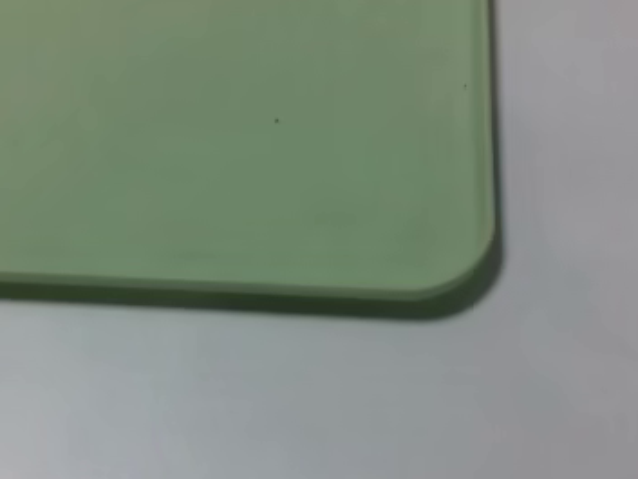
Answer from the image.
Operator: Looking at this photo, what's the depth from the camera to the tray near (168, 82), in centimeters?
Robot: About 46.2 cm
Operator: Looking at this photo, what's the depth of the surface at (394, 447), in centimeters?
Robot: About 37.5 cm
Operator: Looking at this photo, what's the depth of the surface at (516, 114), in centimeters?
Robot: About 45.7 cm
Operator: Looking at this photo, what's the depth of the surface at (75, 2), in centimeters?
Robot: About 48.9 cm
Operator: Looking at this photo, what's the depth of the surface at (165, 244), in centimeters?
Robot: About 41.7 cm
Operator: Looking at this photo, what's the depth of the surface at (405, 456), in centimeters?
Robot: About 37.3 cm
